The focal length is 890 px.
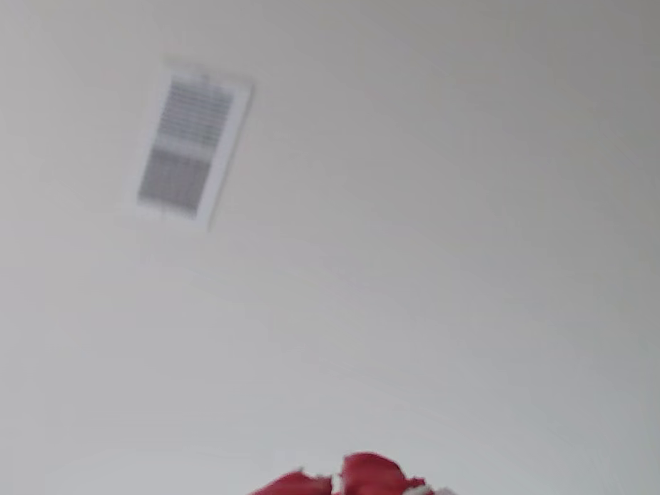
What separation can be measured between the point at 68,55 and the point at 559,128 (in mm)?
659

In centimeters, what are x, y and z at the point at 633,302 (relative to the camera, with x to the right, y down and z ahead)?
(43.8, 7.2, 119.2)

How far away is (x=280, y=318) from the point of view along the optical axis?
121.1 cm

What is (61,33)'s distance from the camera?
110.4 centimetres

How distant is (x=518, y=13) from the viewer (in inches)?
42.79

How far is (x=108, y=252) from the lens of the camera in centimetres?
118.9

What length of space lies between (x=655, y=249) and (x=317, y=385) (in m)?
0.524

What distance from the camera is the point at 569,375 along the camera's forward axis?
1227 mm

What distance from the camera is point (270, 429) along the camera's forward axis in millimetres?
1262

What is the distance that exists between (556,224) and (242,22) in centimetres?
49.6

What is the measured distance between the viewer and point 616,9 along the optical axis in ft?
3.544

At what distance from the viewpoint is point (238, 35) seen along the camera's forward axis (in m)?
1.106

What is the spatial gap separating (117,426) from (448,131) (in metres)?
0.644

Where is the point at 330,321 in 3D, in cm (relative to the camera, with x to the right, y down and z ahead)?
(0.1, 10.1, 121.1)

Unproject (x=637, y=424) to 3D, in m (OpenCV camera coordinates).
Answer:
(0.476, 0.263, 1.249)

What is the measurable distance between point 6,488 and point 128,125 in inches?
24.97

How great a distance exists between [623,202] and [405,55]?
1.180 ft

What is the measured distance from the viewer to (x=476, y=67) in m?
1.109
